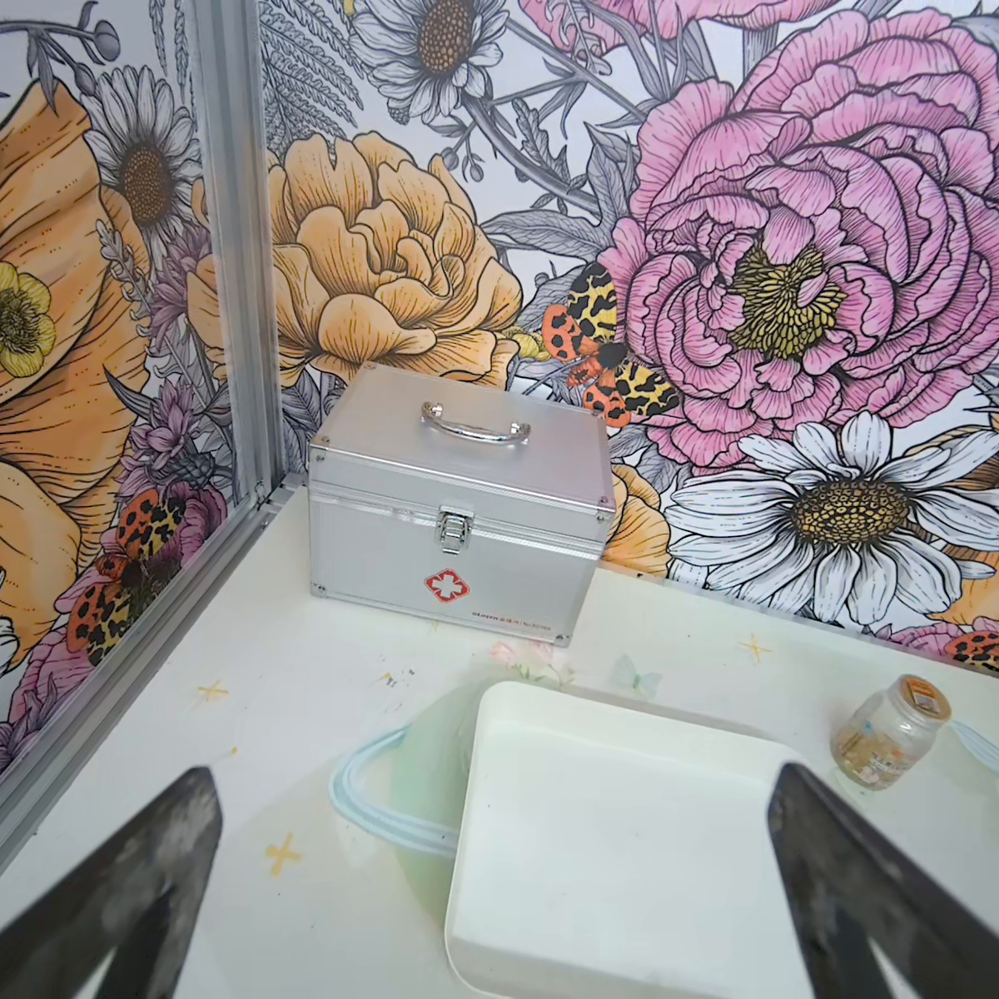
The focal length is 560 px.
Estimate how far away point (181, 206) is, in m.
0.463
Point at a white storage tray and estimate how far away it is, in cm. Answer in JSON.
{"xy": [615, 876], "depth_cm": 39.4}
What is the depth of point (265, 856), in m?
0.367
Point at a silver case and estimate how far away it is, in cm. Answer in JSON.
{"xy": [399, 476], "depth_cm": 45.3}
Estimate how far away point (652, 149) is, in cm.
44.8
